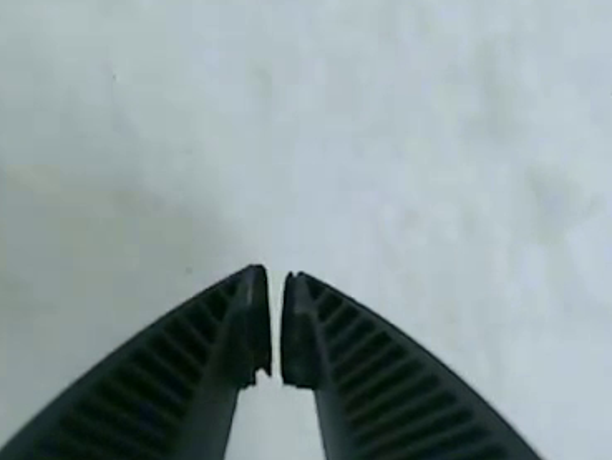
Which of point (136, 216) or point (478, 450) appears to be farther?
point (136, 216)

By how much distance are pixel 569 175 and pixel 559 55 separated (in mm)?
24

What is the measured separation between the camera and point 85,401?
97 mm

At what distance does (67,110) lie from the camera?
149mm

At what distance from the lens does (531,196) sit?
0.150 metres

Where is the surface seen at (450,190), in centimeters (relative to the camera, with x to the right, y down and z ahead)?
(2.9, -0.8, 15.1)

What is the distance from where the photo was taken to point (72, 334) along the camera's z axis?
0.510 feet

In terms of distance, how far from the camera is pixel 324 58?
0.147 m

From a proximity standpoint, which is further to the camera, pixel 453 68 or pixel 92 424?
pixel 453 68

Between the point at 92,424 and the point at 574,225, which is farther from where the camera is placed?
the point at 574,225

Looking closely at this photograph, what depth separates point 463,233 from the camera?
0.152 metres

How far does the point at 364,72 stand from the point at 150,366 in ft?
0.241

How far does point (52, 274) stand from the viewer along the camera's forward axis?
154 millimetres

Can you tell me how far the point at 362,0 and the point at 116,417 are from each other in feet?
0.301

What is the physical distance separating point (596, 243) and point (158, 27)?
0.322ft

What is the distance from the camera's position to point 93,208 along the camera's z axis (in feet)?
0.499

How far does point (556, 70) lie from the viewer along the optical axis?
0.481 feet

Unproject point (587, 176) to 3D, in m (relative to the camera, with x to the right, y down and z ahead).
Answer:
(0.057, -0.011, 0.150)

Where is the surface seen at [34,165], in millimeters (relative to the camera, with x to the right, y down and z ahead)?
(-55, -13, 151)
